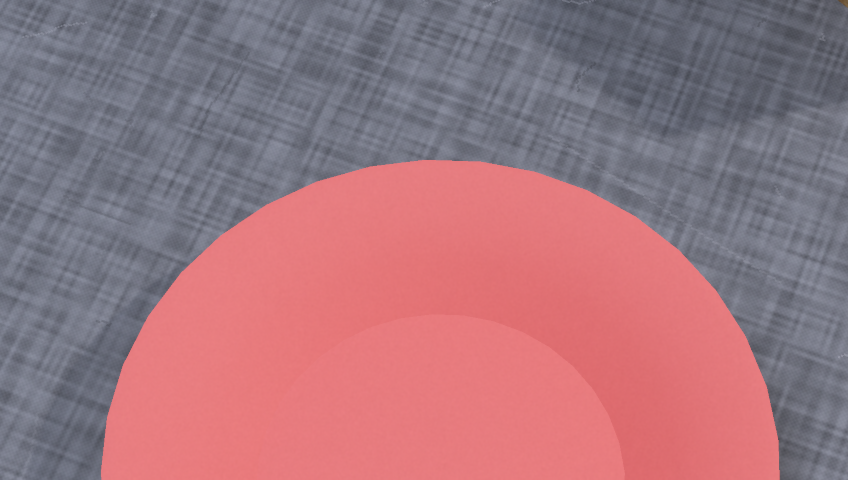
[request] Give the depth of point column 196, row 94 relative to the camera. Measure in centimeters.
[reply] Maybe 55.9 cm.
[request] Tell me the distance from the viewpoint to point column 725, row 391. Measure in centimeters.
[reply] It's 50.5 cm away.
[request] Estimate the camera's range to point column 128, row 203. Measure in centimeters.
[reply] Around 54.6 cm.
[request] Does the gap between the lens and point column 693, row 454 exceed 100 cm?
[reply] No.
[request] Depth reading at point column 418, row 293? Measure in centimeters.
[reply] I'd say 52.7 cm.
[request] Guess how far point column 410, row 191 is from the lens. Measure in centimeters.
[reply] That's 52.8 cm.
